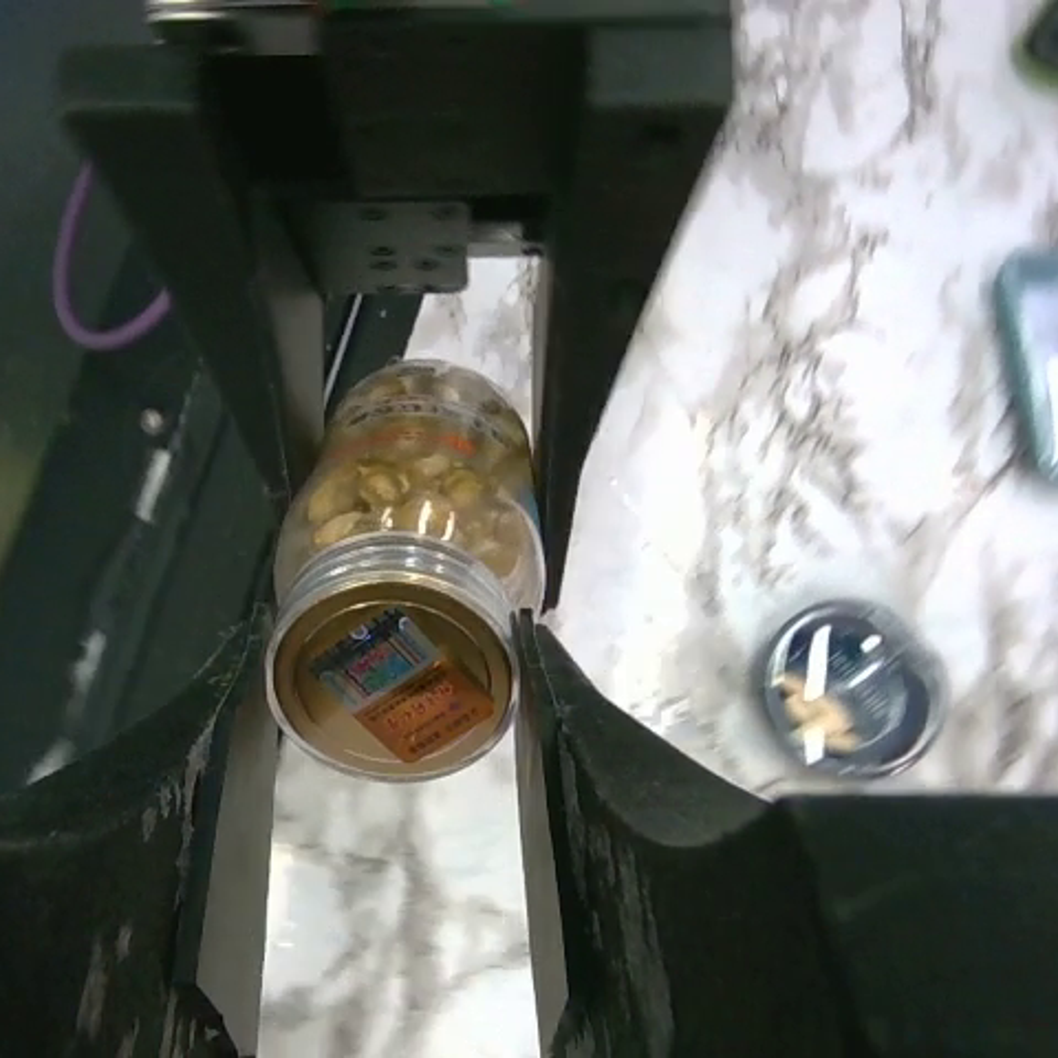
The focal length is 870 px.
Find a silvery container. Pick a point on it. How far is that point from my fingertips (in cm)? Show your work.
Where the fingertips would meet: pixel (402, 648), depth ≈ 14.9 cm
Silvery container: pixel (851, 686), depth ≈ 36.7 cm
Forward = object depth - fingertip depth = 36.7 - 14.9 = 21.8 cm
Right of the fingertips ≈ 18.3 cm
Down from the fingertips ≈ 4.6 cm
Straight-line distance = √(forward² + right² + down²) = √(21.8² + 18.3² + 4.6²) = 28.8 cm
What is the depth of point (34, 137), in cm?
48.6
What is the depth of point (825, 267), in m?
0.435
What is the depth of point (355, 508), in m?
0.153
